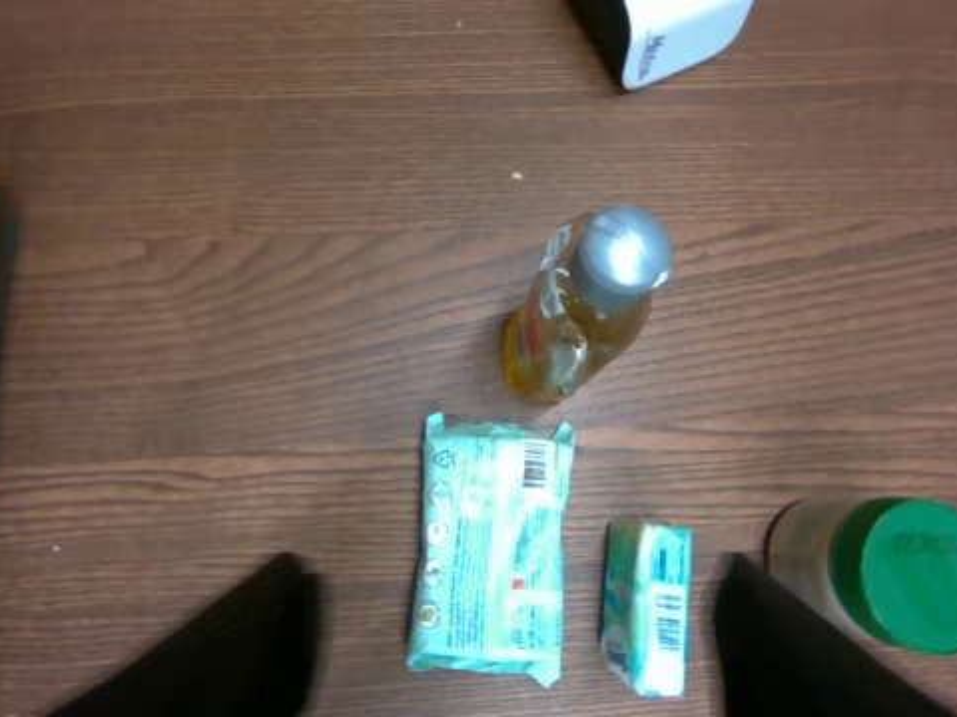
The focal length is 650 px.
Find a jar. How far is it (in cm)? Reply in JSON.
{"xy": [888, 560], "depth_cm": 27.8}
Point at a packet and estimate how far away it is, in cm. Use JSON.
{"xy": [499, 469], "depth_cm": 32.8}
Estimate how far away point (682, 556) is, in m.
0.301
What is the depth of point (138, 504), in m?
0.334
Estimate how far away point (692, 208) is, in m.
0.397
